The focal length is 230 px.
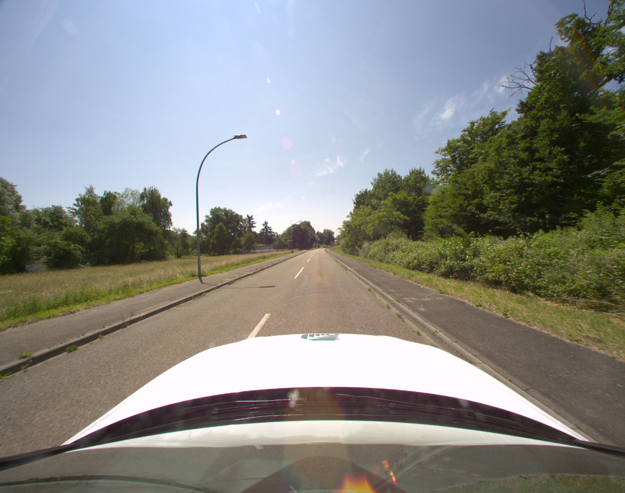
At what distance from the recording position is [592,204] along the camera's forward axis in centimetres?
1401

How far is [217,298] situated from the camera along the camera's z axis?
7540 millimetres

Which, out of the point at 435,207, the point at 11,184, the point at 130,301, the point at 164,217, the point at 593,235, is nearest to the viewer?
the point at 130,301

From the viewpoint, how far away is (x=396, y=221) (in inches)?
1281

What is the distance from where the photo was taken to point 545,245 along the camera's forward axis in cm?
761

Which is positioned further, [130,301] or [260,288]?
[260,288]

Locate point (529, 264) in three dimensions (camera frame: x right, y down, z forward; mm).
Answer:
(6677, 614, 7340)

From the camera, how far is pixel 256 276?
13.1 meters

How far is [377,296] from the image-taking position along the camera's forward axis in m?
6.97

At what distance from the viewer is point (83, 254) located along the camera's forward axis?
4127 cm

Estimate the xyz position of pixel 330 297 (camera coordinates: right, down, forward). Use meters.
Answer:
(0.41, 1.53, 6.84)

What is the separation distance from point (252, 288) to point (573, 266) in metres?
9.93

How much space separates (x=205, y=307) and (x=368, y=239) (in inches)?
1193

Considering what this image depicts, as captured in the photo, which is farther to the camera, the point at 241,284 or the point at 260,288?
the point at 241,284

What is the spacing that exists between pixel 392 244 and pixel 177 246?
6639 centimetres

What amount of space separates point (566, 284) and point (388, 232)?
22.7 metres

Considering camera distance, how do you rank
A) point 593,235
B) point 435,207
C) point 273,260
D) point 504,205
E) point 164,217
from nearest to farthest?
point 593,235
point 504,205
point 273,260
point 435,207
point 164,217

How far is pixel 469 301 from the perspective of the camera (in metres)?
5.46

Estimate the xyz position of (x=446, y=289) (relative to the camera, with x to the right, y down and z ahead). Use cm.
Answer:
(374, 127, 674)

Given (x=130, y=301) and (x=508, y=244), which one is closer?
(x=130, y=301)

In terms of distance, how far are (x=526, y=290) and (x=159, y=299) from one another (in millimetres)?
11137

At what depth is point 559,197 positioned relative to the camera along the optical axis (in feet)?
49.1

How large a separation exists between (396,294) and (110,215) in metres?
67.3
